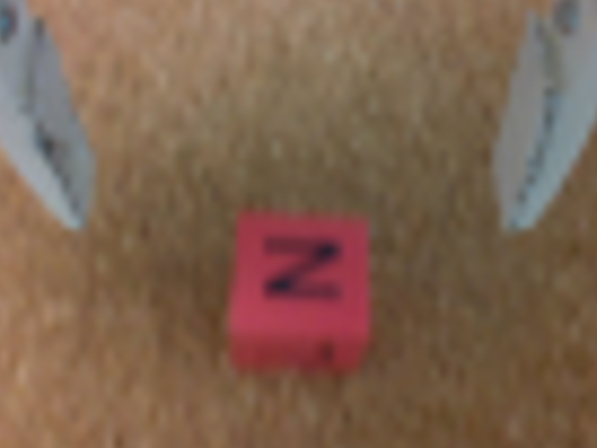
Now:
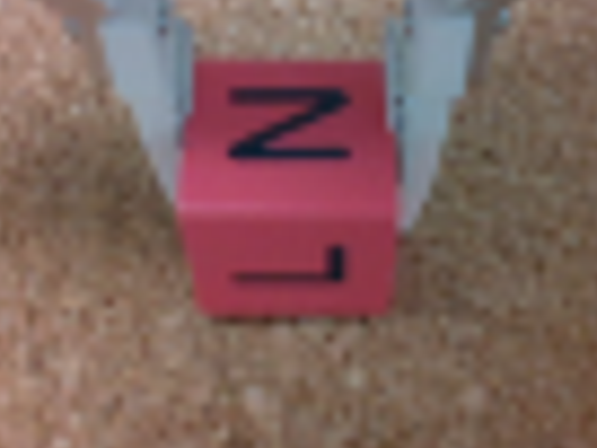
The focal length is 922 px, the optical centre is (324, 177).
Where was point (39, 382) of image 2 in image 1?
out of view
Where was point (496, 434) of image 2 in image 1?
out of view
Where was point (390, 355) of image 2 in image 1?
[362, 439]
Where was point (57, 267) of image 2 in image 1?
[125, 371]
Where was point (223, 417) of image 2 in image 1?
out of view
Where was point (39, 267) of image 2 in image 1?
[112, 371]
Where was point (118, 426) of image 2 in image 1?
out of view
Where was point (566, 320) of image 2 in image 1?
[476, 413]
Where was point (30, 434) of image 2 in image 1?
out of view
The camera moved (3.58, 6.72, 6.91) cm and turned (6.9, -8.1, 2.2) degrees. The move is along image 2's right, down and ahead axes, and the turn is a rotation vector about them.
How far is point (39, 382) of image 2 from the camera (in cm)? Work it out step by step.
Same point in image 1: out of view, so can't triangulate
Estimated depth: about 16.8 cm
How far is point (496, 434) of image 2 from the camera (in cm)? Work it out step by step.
Same point in image 1: out of view, so can't triangulate
Estimated depth: about 15.9 cm
